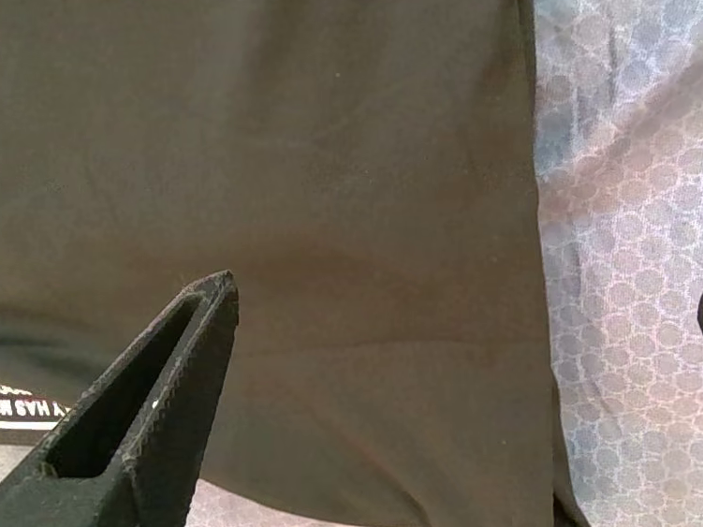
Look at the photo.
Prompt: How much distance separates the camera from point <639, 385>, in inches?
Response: The depth is 6 in.

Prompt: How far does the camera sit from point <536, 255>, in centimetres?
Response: 16 cm.

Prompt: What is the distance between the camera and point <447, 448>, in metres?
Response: Roughly 0.19 m from the viewpoint.

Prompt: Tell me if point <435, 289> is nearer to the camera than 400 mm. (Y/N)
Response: Y

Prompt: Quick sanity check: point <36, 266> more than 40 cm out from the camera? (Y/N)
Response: N

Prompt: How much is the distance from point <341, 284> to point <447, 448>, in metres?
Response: Approximately 0.06 m.

